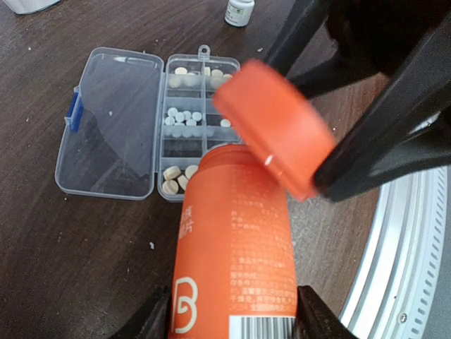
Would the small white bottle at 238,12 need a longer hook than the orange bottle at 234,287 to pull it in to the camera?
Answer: yes
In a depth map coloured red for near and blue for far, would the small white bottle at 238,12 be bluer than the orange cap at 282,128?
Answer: yes
